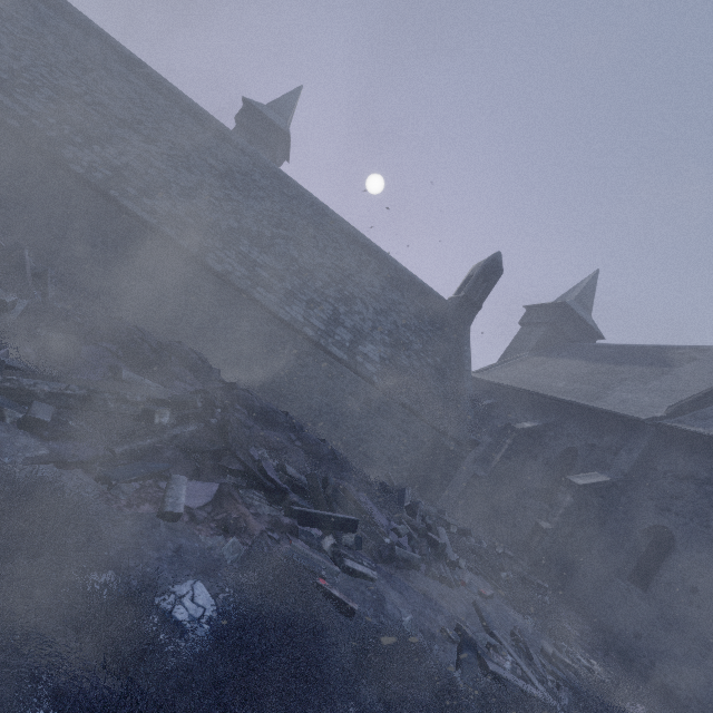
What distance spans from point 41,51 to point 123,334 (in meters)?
14.7

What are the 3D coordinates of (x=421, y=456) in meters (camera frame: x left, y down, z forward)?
(-2.47, 3.78, 13.53)

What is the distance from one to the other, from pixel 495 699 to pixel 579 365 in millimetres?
19538

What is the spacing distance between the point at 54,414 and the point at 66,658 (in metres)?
3.13

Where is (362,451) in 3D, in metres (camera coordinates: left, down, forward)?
(-0.23, 3.50, 13.09)

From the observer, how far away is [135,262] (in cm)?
1135

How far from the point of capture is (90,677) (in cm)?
208

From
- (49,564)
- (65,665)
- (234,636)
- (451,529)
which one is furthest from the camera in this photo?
(451,529)

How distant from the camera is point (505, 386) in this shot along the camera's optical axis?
2022cm

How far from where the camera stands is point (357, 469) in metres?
10.5

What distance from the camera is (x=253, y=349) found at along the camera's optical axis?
39.9 ft

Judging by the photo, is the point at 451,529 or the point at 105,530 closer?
the point at 105,530

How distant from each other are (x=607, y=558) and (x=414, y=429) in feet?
23.9

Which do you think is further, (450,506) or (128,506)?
(450,506)

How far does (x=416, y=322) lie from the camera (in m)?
16.8

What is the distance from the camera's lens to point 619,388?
15.7 m

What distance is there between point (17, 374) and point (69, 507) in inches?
96.4

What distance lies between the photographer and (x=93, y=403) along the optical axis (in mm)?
4492

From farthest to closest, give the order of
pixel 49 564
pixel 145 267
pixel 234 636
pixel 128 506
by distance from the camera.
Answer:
pixel 145 267 > pixel 128 506 > pixel 234 636 > pixel 49 564

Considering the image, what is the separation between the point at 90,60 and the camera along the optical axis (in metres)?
14.8

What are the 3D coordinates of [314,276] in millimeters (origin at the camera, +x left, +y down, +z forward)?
(1691, -3224, 14430)

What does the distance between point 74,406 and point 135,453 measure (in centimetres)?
92

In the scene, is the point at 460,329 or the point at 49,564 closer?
the point at 49,564
